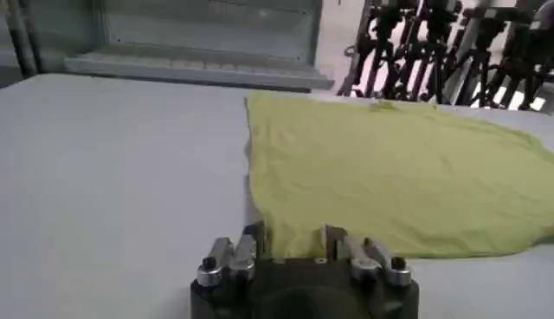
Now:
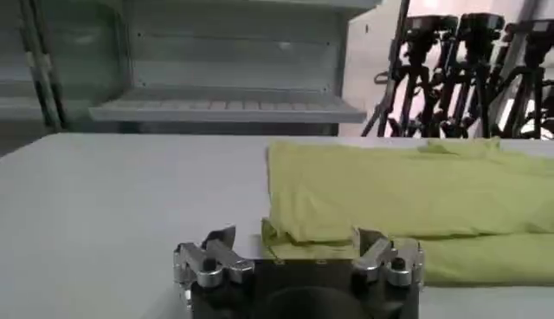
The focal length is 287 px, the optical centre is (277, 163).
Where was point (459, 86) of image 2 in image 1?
[418, 63]
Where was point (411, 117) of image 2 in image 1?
[375, 89]
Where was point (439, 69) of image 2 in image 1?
[401, 45]
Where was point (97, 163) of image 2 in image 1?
[95, 98]
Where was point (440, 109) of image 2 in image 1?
[400, 83]
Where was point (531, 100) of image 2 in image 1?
[479, 82]
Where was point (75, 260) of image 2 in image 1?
[100, 156]
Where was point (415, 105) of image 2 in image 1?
[379, 77]
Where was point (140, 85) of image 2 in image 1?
[114, 40]
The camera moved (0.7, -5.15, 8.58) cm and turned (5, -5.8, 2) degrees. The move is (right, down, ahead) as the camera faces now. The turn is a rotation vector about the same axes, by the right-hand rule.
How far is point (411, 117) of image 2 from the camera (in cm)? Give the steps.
In image 1: (375, 89)
Lens distortion: small
With the camera's turn undone = (375, 89) rotated by (-5, 5.8, -2) degrees = (404, 109)
Disparity in y = 109 - 117 = -8 px, too small to triangulate
Depth by eye ~ 113.4 cm
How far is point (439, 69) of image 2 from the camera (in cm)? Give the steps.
In image 1: (401, 45)
Lens distortion: small
With the camera's turn undone = (401, 45) rotated by (-5, 5.8, -2) degrees = (428, 64)
Disparity in x = 428 - 439 = -11 px
Pixels from centre = 428 - 277 = 151 px
Depth = (focal length * move right - pixels from centre * move ahead) / disparity = (287 * 0.7 - 151 * 8.58) / (-11) = (200.9 - 1295.58) / (-11) = -1094.68 / (-11) = 99.5 cm
